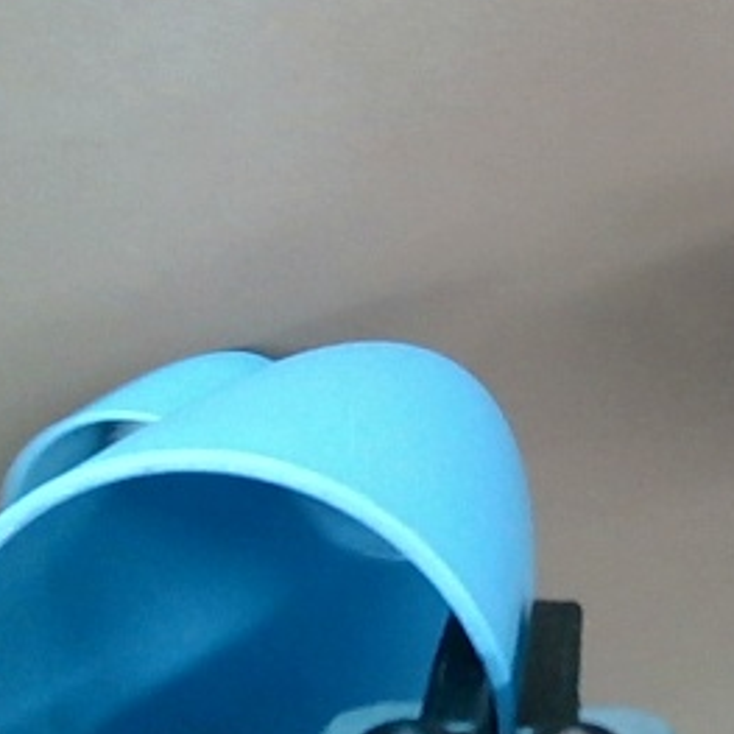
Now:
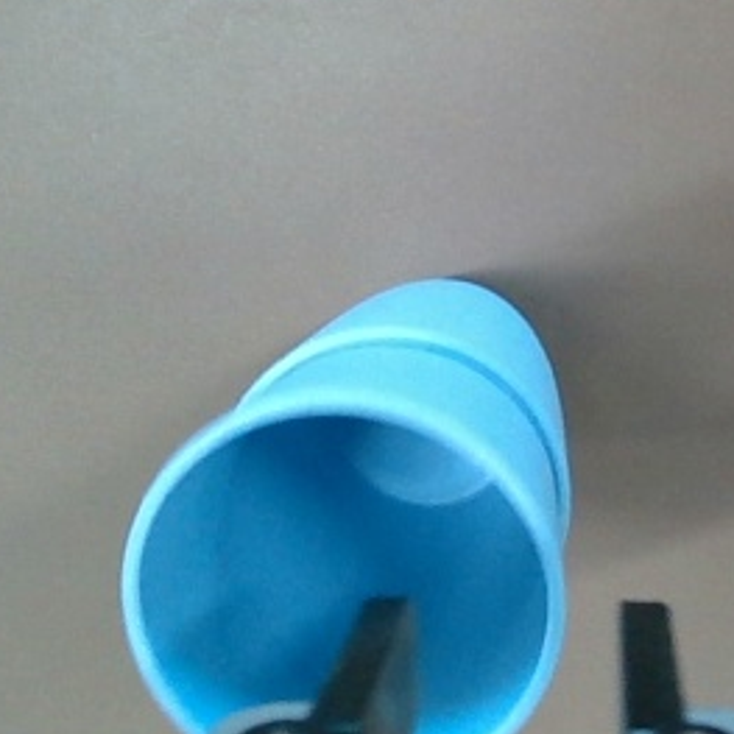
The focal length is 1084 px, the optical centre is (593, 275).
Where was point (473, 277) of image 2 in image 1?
[257, 348]
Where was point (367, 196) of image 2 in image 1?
[171, 286]
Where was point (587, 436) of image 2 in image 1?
hidden
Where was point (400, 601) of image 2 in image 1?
on the gripper
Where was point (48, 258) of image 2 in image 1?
out of view
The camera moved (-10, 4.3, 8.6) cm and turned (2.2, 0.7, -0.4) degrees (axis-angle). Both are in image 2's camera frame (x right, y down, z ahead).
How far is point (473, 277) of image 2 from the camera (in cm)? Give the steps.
In image 1: (257, 348)
Lens distortion: small
With the camera's turn undone = (257, 348) rotated by (-2.2, -0.7, 0.4) degrees = (241, 388)
Disparity in x = 241 - 473 = -232 px
Pixels from centre = 241 - 593 = -352 px
Depth = (focal length * move right - pixels from centre * move ahead) / disparity = (1084 * (-10) - (-352) * 8.6) / (-232) = (-10840 - (-3027.2)) / (-232) = -7812.8 / (-232) = 33.7 cm
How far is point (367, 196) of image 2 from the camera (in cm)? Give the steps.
In image 1: (171, 286)
Lens distortion: small
With the camera's turn undone = (171, 286) rotated by (-2.2, -0.7, 0.4) degrees = (155, 325)
Disparity in x = 155 - 367 = -212 px
Pixels from centre = 155 - 593 = -438 px
Depth = (focal length * move right - pixels from centre * move ahead) / disparity = (1084 * (-10) - (-438) * 8.6) / (-212) = (-10840 - (-3766.8)) / (-212) = -7073.2 / (-212) = 33.4 cm
